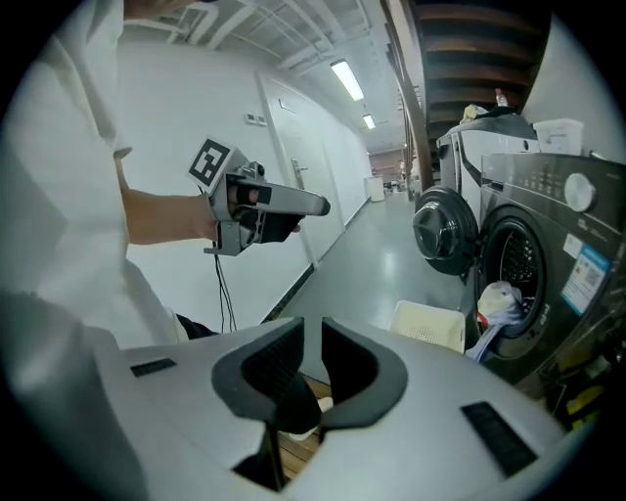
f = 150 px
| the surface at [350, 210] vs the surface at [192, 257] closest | The surface at [192, 257] |
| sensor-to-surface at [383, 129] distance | 3.7 m |
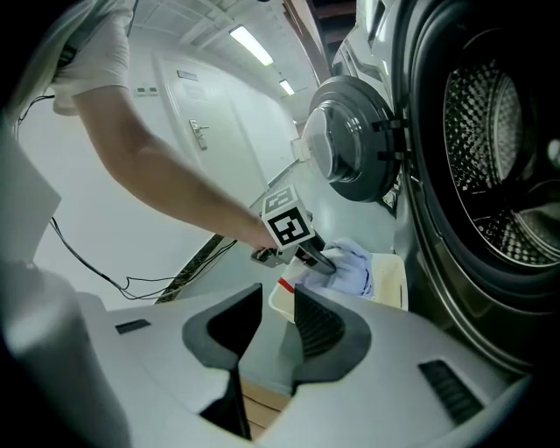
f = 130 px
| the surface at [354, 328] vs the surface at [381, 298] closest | The surface at [354, 328] |
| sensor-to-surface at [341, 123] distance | 0.3 m |
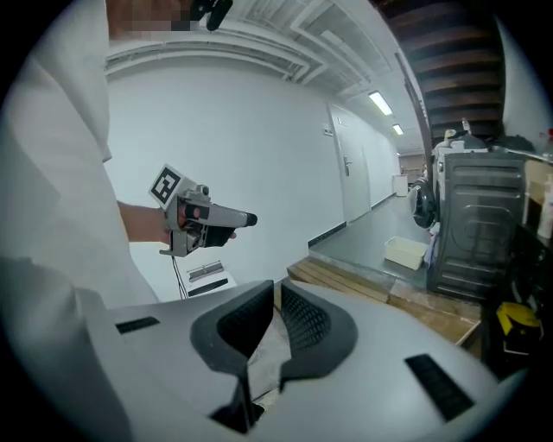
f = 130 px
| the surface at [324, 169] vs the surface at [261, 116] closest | The surface at [261, 116] |
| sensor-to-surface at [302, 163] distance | 1.4 m |
